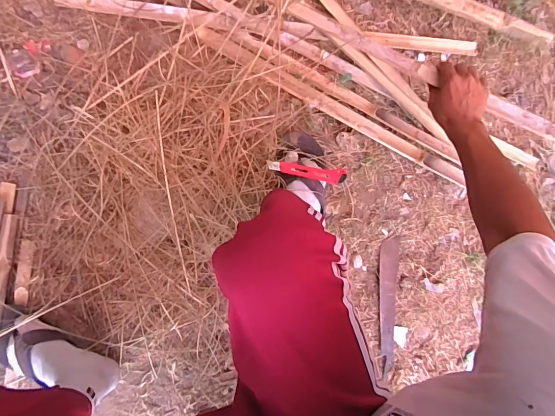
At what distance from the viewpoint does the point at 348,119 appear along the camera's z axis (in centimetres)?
80.3

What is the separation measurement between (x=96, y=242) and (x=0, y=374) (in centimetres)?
33.5

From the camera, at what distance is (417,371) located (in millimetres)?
854

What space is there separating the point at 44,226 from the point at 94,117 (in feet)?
0.83

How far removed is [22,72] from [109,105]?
0.725 feet

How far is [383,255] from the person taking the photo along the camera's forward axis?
84.1cm

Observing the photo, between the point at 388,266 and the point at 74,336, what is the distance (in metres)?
0.70

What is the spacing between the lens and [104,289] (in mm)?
736

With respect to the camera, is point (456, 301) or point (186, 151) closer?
point (186, 151)

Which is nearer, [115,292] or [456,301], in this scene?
[115,292]

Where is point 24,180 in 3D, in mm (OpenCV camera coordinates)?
(-511, -55, 721)

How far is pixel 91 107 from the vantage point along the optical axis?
0.66 metres

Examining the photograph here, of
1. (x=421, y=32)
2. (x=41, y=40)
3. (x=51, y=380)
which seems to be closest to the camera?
(x=51, y=380)

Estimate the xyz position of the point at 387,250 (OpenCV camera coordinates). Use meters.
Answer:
(0.261, 0.101, 0.843)

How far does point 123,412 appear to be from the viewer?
75.4 cm

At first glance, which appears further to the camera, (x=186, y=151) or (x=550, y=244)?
(x=186, y=151)

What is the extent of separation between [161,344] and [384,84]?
751 mm

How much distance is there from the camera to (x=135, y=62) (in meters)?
0.69

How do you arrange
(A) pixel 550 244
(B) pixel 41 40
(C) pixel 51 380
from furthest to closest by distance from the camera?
(B) pixel 41 40, (C) pixel 51 380, (A) pixel 550 244

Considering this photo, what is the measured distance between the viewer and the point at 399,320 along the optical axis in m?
0.85

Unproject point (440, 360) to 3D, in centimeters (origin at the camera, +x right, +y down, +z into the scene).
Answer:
(39.5, 36.9, 86.6)

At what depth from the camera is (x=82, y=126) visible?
2.185 ft

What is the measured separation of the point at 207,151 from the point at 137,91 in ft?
0.57
